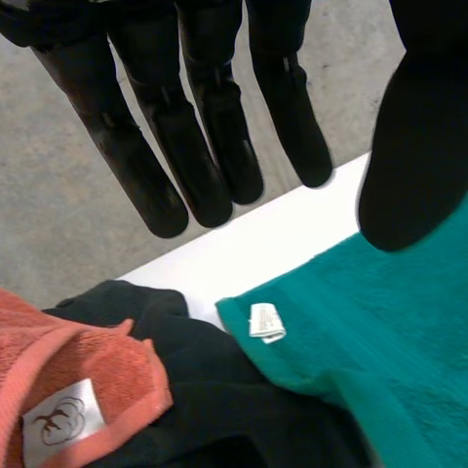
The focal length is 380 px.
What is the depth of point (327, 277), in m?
0.366
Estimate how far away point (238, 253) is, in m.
0.506
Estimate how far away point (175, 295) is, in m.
0.388
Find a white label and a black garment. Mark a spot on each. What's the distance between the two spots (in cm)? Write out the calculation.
White label: pixel (68, 416), depth ~ 24.0 cm
Black garment: pixel (229, 419), depth ~ 20.9 cm
Gap across the image ~ 10.6 cm
Depth gap = 24.0 - 20.9 = 3.1 cm
Total distance = sqrt(gap across the image**2 + depth gap**2) = sqrt(10.6**2 + 3.1**2) = 11.0 cm
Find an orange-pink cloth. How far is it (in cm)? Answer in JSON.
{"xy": [19, 355], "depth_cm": 20.4}
